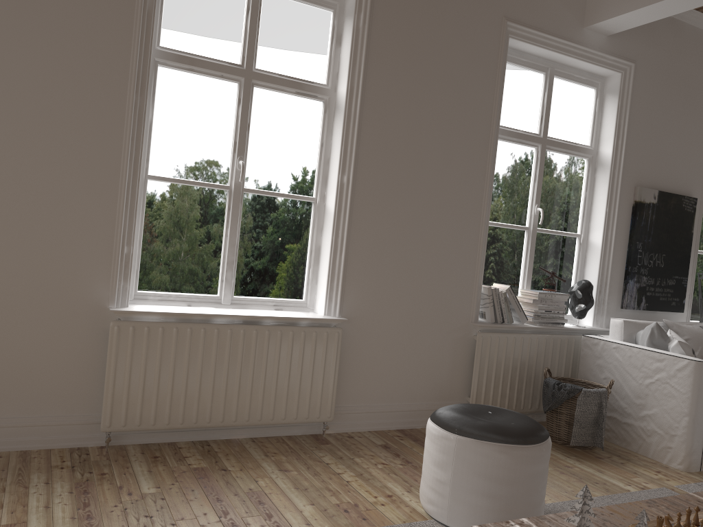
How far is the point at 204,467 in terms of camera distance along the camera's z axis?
2.79m

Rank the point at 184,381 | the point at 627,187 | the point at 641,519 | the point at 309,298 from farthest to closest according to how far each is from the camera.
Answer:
1. the point at 627,187
2. the point at 309,298
3. the point at 184,381
4. the point at 641,519

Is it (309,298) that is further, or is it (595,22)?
(595,22)

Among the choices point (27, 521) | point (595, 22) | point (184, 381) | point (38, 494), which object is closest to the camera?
point (27, 521)

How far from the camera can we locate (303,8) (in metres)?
3.46

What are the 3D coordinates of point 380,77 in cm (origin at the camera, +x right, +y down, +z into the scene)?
(17, -107, 348)

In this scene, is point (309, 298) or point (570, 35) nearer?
point (309, 298)

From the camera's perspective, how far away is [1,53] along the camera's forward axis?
2.64m

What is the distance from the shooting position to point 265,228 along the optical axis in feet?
11.3

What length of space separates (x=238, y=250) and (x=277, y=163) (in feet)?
1.77

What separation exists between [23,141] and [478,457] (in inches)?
92.9

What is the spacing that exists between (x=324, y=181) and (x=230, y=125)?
619 millimetres

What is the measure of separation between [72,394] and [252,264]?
1.13m

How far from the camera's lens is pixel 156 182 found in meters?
3.17

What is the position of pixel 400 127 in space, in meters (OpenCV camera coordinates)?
(0.29, -0.80, 3.56)

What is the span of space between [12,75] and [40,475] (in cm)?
172

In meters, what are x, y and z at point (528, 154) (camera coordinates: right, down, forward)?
(1.25, -0.77, 4.29)

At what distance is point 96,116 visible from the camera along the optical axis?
283cm

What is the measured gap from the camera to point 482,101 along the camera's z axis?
12.5 ft

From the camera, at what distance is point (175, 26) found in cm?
316

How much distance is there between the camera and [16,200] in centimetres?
271

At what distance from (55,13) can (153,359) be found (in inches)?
64.7
